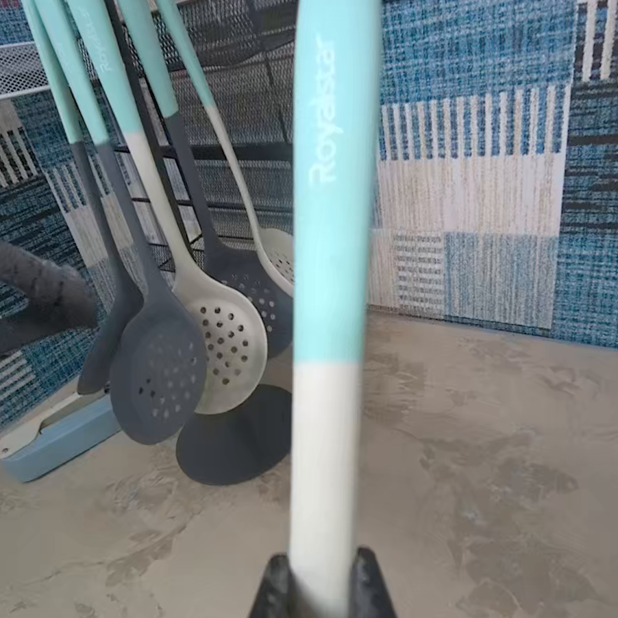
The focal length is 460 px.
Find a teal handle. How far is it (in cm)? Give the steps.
Pixel: (336, 59)
Edges: (293, 138), (377, 141)
Span in pixels = √((377 − 293)² + (141 − 138)²) = 84 px
True span ≈ 1.4 cm
Distance = focal length × true span / span in pixels = 460 × 1.4 / 84 = 7.7 cm
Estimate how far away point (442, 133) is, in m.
0.524
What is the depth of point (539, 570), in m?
0.333
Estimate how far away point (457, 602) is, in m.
0.327
